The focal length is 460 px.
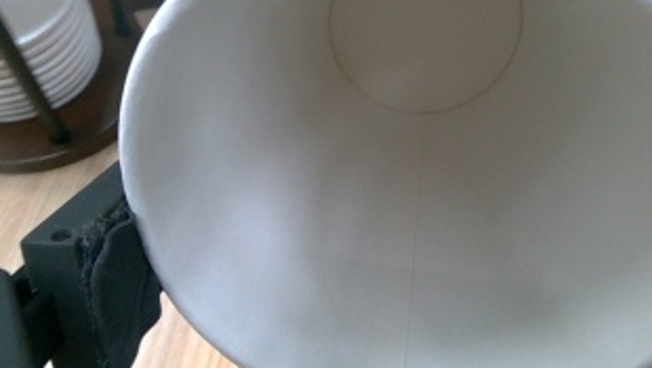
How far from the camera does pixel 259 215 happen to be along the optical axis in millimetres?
88

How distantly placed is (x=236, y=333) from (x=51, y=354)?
0.084ft

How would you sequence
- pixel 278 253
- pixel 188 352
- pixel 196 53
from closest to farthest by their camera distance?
pixel 196 53, pixel 278 253, pixel 188 352

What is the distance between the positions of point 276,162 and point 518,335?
0.053 meters

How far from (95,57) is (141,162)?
174mm

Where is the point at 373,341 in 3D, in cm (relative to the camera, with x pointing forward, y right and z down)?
(8.1, 0.8, 2.8)

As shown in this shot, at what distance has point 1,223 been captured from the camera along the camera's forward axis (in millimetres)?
191

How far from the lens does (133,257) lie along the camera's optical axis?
0.229 ft

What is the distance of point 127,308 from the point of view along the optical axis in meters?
0.070

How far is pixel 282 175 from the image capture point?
0.304 ft

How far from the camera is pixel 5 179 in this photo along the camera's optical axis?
0.650ft

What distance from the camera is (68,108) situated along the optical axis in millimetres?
203

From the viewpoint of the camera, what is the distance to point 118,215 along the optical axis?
6.6cm

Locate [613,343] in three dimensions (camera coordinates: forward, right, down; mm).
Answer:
(64, 40, 22)

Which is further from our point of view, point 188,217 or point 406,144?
point 406,144

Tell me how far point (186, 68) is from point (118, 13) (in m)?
0.180

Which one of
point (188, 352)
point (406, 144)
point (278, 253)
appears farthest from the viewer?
point (188, 352)

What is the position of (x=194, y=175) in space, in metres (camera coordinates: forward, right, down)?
(0.076, -0.022, -0.001)

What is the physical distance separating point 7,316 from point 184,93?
35 millimetres

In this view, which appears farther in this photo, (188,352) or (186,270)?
(188,352)

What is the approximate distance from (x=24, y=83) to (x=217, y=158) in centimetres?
11.7

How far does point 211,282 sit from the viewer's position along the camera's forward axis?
0.076 metres
